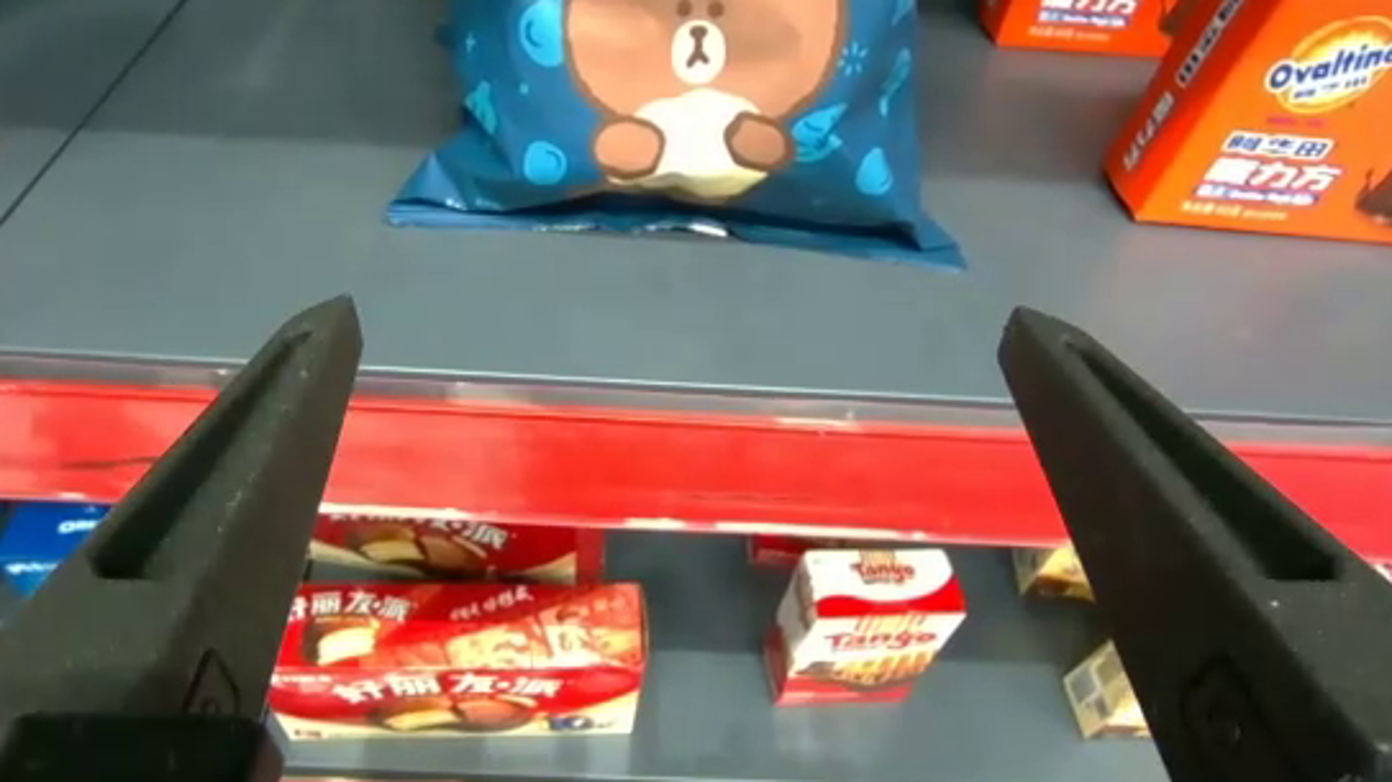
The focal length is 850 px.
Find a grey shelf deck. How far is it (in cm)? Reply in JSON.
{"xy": [201, 221], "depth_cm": 30.7}
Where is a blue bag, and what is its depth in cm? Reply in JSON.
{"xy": [678, 34], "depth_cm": 27.4}
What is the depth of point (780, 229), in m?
0.32
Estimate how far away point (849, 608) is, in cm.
54.7
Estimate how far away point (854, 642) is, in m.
0.57
